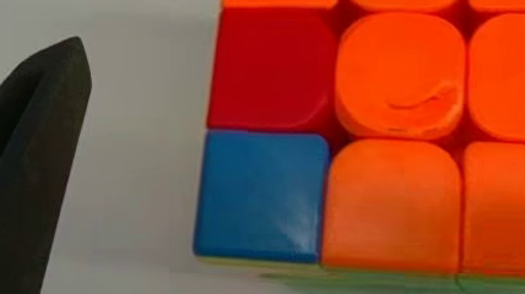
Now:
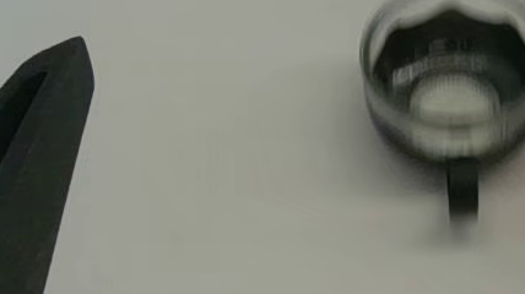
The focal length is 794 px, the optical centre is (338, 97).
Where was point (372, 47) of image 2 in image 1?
out of view
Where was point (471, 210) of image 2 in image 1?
out of view
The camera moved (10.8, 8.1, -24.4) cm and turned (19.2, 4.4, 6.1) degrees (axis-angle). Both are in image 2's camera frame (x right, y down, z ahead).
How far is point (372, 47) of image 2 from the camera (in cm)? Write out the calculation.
Same point in image 1: out of view, so can't triangulate
Depth ≈ 34.0 cm
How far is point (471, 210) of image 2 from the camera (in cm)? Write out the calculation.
Same point in image 1: out of view, so can't triangulate
Depth ≈ 32.6 cm
